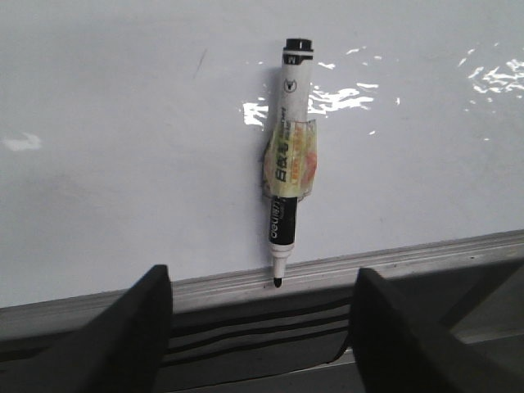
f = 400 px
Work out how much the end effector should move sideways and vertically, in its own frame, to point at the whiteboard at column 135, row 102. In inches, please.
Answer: Move the gripper 2.6in to the left and 1.4in up.
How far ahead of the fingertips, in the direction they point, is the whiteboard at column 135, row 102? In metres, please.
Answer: Something like 0.118m.
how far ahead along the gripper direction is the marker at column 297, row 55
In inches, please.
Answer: Approximately 4.0in.
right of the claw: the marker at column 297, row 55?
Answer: Yes
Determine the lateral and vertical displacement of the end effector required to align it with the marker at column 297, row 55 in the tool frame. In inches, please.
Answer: In the gripper's frame, pointing the fingers straight at the marker at column 297, row 55 calls for a shift of 0.7in to the right and 2.4in up.
